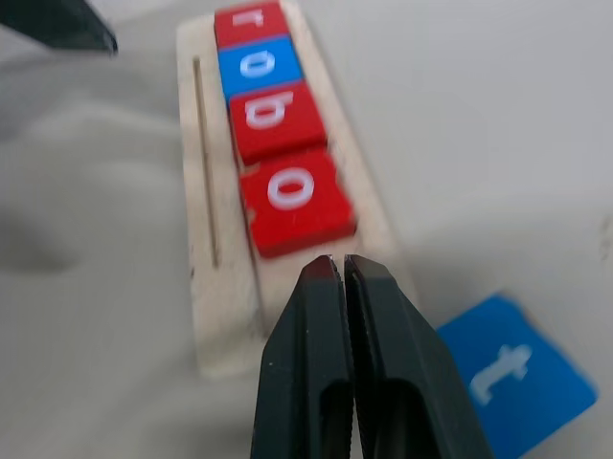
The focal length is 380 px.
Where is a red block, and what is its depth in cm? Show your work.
Position in the image: (294, 196)
Edges: (254, 214), (340, 189)
Span in the image = √((340 - 254)² + (214 - 189)²) = 90 px
Physical span ≈ 2.6 cm
Distance = focal length · physical span / span in the image = 380 · 2.6 / 90 = 11.0 cm
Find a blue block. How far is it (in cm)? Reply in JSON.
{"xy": [527, 391], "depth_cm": 8.1}
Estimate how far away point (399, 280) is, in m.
0.101
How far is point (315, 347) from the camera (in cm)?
6.2
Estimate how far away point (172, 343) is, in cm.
10.3
